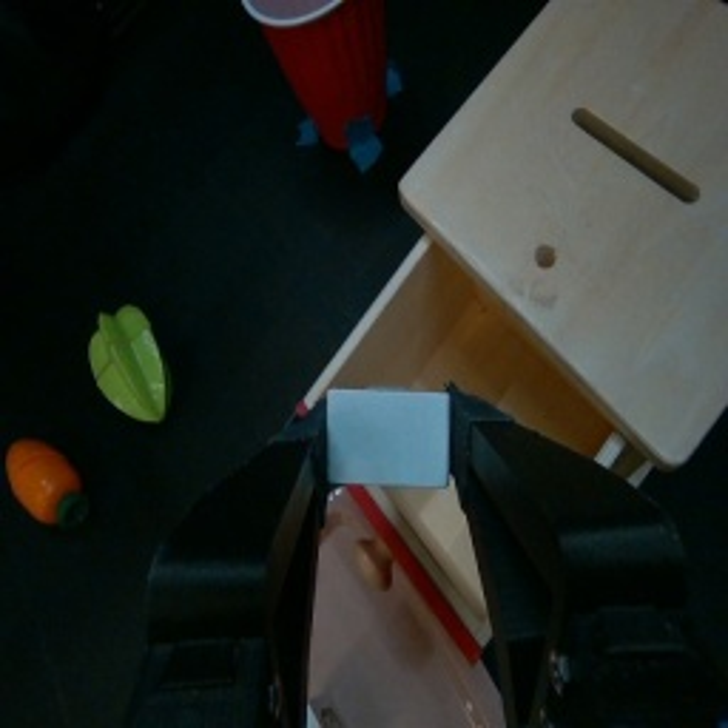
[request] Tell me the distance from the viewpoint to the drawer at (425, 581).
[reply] About 18.0 centimetres.
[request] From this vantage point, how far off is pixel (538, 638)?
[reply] About 10.1 centimetres.
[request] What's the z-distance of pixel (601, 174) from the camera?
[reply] About 19.4 centimetres.
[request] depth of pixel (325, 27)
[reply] About 28.4 centimetres.
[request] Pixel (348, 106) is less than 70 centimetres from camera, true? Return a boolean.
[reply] True
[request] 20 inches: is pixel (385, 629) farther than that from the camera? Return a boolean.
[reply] False
